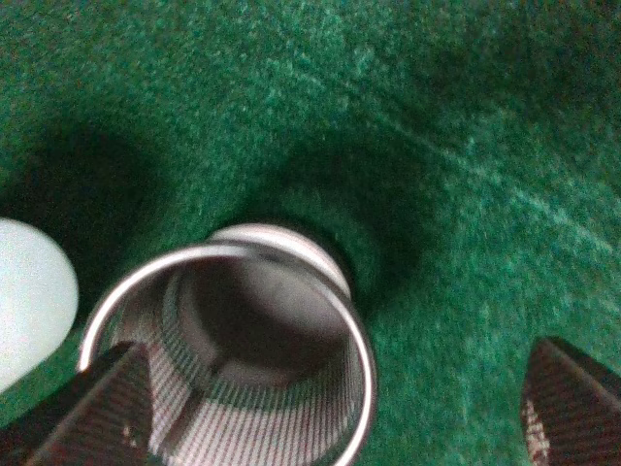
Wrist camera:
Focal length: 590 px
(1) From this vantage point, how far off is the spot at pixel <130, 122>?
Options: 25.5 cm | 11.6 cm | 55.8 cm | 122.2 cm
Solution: 25.5 cm
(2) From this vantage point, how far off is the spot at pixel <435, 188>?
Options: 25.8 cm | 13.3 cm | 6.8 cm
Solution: 25.8 cm
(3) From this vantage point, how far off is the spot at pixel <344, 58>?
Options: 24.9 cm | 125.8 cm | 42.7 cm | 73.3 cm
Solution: 24.9 cm
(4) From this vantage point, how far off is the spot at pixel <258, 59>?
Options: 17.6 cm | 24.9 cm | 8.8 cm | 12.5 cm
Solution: 24.9 cm
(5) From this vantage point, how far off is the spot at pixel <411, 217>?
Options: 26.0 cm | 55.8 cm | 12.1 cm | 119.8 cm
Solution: 26.0 cm
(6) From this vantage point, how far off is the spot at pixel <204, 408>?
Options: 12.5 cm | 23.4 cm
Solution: 23.4 cm
